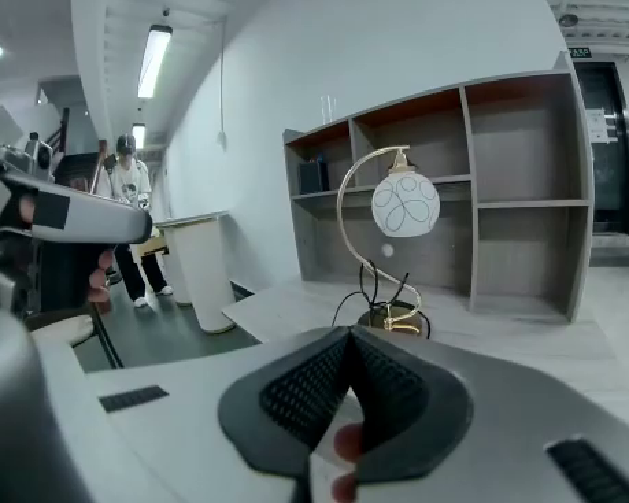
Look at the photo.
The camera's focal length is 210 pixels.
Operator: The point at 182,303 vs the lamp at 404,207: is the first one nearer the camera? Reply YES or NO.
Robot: NO
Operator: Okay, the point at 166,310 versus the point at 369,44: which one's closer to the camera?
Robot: the point at 369,44
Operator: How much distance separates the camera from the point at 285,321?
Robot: about 0.569 m
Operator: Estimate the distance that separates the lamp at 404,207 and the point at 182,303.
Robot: about 2.053 m
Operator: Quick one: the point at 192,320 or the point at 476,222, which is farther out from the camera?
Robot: the point at 192,320
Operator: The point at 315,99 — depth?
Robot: about 0.728 m
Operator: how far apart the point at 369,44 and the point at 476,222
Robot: about 0.695 m
